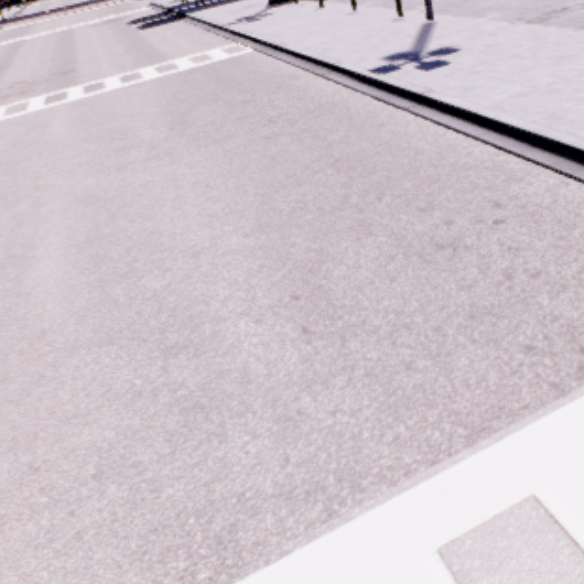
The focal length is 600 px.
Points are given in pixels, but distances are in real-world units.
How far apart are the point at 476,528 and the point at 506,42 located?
44.2ft

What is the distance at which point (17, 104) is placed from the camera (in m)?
22.8

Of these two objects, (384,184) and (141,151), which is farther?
(141,151)

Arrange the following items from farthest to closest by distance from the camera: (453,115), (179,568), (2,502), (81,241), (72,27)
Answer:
(72,27) → (453,115) → (81,241) → (2,502) → (179,568)

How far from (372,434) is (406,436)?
30cm

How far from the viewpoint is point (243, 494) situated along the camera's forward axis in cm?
531

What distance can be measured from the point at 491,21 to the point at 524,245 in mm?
12672

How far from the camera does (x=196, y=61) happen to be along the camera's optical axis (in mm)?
22947

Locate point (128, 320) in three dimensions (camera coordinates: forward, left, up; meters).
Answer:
(7.96, 2.04, -0.28)

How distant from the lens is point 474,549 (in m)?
4.43

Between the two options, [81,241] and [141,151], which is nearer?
[81,241]

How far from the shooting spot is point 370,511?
16.0 ft

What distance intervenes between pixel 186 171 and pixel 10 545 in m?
8.03

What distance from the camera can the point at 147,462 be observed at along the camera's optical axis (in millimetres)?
5873

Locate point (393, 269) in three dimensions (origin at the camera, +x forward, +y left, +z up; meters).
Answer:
(7.46, -1.27, 0.32)

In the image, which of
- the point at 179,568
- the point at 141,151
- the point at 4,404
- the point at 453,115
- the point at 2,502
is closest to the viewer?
the point at 179,568

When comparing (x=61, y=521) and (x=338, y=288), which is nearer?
(x=61, y=521)

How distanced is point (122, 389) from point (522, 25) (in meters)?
14.8

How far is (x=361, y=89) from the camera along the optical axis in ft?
46.9

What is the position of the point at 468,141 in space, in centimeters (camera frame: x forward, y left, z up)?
(1023, -316, 270)

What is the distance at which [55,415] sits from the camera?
6.74 meters

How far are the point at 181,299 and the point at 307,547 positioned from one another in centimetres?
404

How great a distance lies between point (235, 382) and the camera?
647 cm
